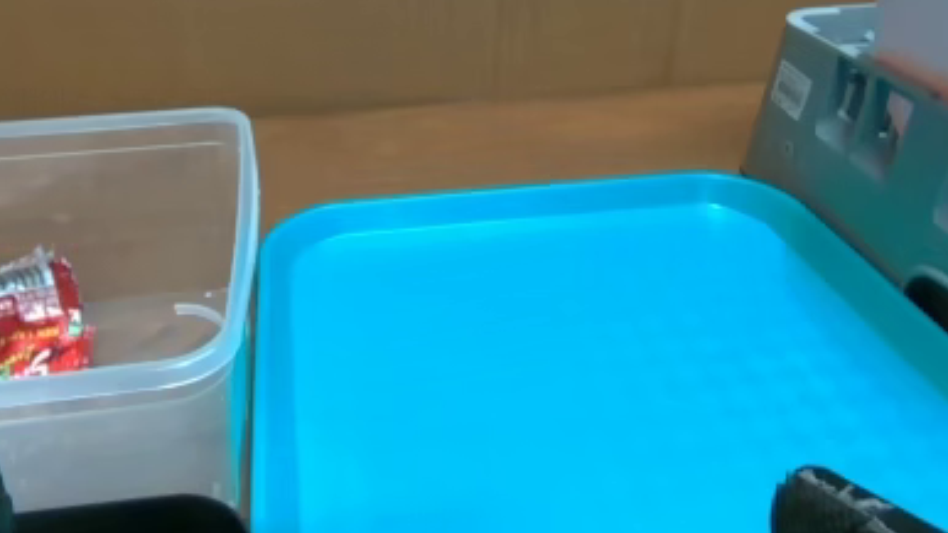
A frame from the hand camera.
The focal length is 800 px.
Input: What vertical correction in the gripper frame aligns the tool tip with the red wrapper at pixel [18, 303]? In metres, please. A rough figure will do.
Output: It's 0.12 m down in the gripper's frame.
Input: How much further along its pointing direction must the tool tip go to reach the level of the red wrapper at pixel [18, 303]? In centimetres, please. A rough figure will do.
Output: 23 cm more.
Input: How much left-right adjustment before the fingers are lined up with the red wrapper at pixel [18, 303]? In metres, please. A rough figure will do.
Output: Looks like 0.17 m left.
